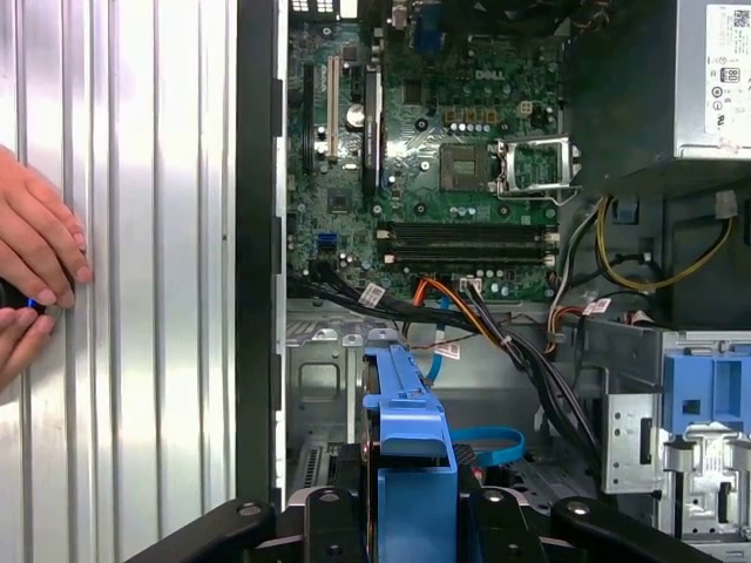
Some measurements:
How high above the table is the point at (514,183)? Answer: 0.019 metres
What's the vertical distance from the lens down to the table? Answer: 0.429 metres
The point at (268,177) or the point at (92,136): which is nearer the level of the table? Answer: the point at (92,136)
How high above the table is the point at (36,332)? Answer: 0.030 metres
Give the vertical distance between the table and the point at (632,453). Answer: 0.159 metres
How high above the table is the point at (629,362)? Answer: 0.125 metres
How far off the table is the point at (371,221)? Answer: 0.016 metres
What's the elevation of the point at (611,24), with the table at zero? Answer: 0.085 metres
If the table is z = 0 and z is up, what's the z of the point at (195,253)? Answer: 0.000 metres
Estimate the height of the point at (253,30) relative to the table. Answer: 0.175 metres
